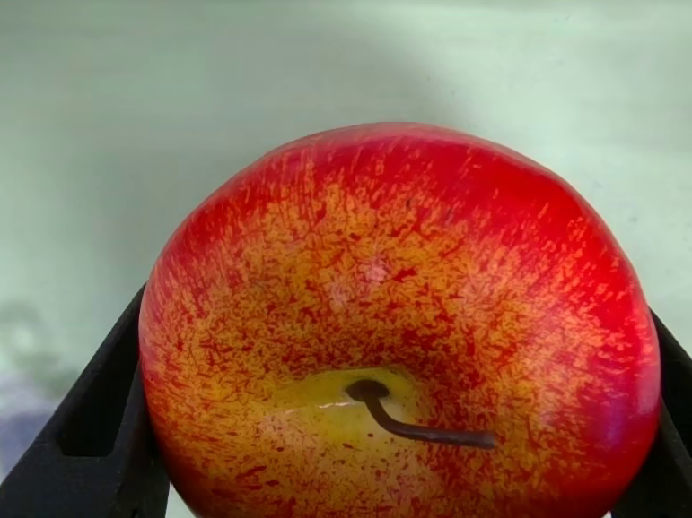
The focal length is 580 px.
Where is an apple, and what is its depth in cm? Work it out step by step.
Location: (398, 333)
Edges: (199, 516), (592, 211)
Size in the image = √((592 - 199)² + (516 - 211)²) = 497 px
Physical size ≈ 6.6 cm
Distance from the camera = focal length · physical size / size in the image = 580 · 6.6 / 497 = 7.7 cm
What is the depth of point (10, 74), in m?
0.165
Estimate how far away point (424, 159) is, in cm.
7.2
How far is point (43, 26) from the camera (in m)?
0.161
